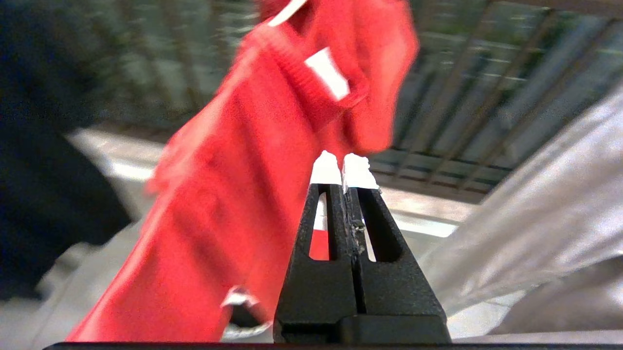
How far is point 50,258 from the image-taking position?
76.1 cm

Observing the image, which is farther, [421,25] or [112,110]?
[112,110]

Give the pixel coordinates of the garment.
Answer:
(233, 194)

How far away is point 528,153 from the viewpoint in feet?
3.447

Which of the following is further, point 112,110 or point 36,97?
point 112,110

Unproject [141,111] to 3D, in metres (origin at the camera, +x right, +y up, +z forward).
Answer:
(-0.663, 0.255, 1.228)

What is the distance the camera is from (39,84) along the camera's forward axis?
545mm

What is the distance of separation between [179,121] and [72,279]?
0.784m

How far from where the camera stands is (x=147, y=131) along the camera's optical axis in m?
1.312

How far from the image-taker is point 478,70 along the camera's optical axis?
2.702 ft

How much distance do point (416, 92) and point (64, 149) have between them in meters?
0.880

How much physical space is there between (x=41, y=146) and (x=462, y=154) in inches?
46.55

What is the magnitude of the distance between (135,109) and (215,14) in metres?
0.620

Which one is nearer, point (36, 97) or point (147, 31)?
point (36, 97)

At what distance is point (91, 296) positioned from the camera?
48.89 inches

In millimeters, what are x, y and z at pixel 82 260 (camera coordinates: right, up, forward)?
(-961, -354, 1317)

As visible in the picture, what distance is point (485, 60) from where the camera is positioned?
79.3 centimetres

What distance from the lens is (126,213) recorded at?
849mm
